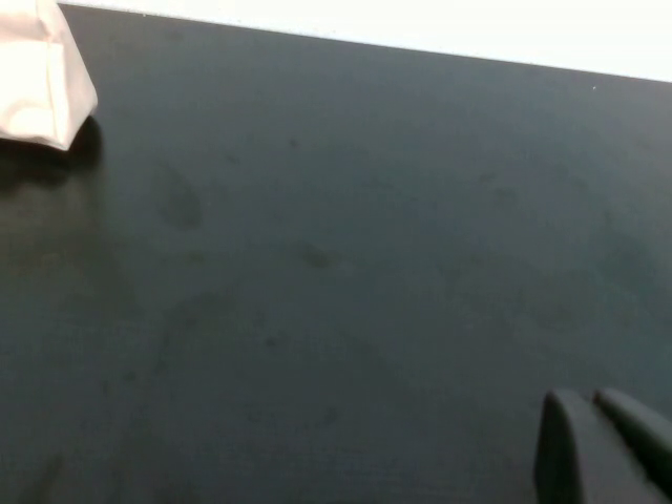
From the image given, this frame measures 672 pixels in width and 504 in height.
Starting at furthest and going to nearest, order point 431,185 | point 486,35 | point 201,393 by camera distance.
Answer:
1. point 486,35
2. point 431,185
3. point 201,393

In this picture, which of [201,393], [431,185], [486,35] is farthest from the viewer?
[486,35]

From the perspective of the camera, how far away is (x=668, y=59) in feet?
1.761

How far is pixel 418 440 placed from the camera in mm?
240

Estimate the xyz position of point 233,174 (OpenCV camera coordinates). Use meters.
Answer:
(-0.050, -0.045, 0.340)

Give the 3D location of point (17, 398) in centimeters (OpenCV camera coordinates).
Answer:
(-10.9, 4.9, 22.4)

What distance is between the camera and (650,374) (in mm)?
282

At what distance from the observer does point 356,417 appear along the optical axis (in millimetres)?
243

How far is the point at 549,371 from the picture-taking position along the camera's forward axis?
0.273m

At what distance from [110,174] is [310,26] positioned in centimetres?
25.2

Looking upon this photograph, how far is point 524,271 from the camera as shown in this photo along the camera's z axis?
0.318 metres

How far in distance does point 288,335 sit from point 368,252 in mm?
67

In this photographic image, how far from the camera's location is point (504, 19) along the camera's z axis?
51.4cm

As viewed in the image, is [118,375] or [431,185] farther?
[431,185]

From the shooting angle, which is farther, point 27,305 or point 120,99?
point 120,99

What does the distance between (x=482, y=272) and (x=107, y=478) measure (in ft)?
0.633

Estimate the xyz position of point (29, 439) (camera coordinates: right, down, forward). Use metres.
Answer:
(-0.100, 0.061, 0.214)

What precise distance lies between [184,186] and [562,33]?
14.21 inches

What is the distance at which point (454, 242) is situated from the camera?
327mm

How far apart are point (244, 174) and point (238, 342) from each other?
0.114 m

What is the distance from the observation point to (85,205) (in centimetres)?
30.4

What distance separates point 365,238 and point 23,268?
0.512ft

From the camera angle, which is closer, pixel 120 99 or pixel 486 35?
pixel 120 99
